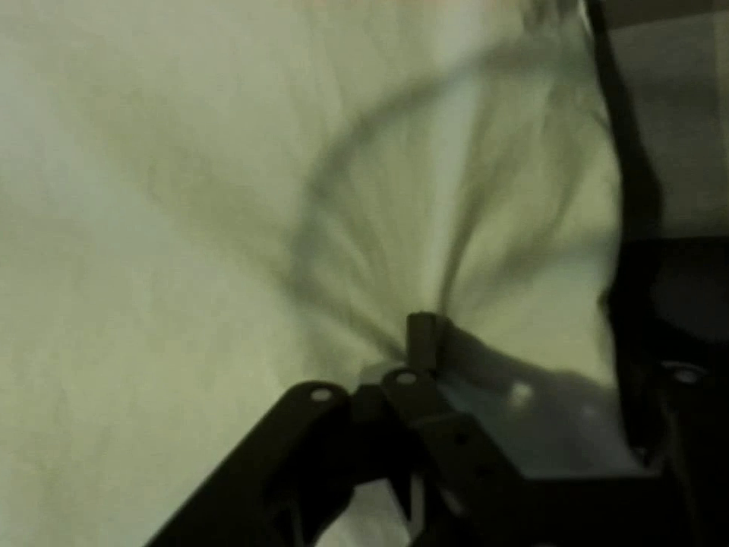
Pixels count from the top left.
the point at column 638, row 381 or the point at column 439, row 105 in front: The point at column 638, row 381
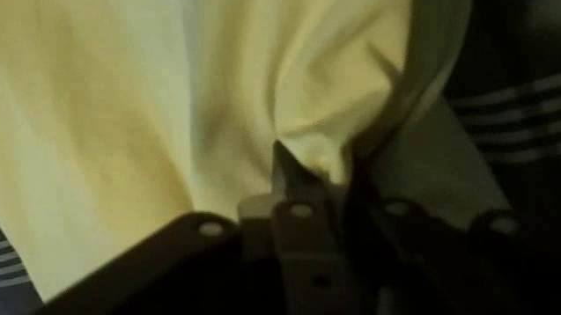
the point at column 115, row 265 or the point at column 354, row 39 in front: The point at column 115, row 265
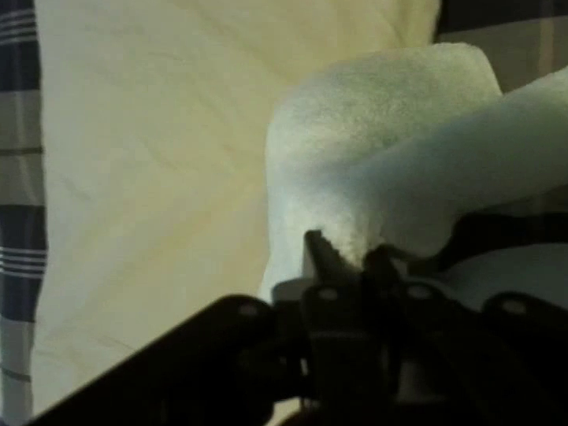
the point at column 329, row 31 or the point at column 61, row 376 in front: The point at column 329, row 31
